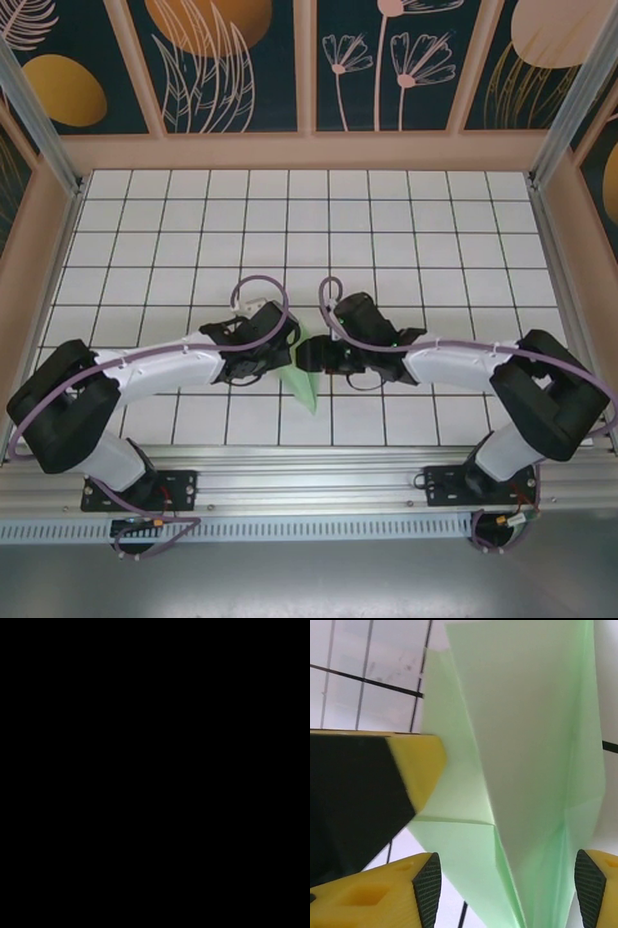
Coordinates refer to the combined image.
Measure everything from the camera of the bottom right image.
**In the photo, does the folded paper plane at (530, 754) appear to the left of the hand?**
No

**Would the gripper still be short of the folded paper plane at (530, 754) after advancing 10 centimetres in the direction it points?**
No

